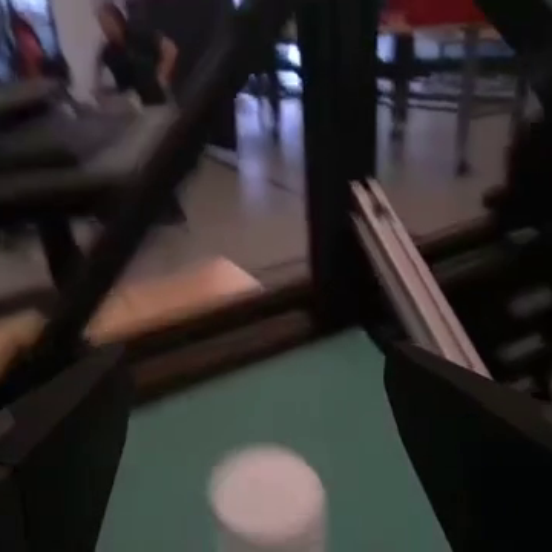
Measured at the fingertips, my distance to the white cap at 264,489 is 6.0 cm.
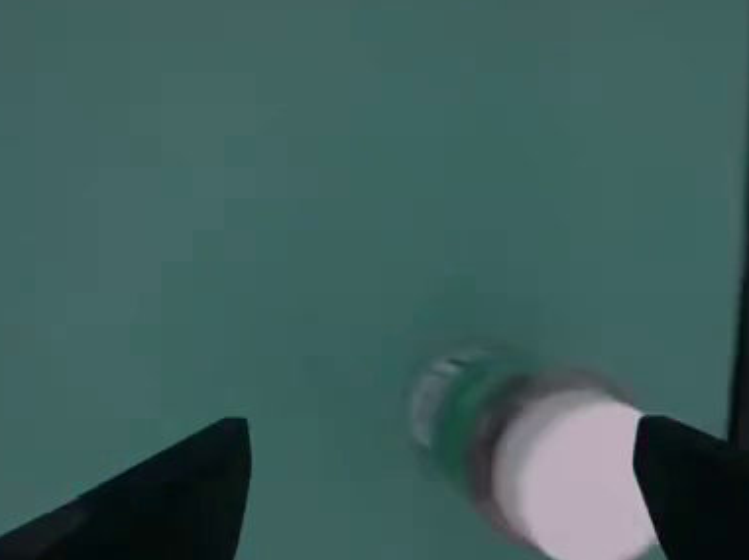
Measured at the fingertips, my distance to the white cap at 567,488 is 8.4 cm.
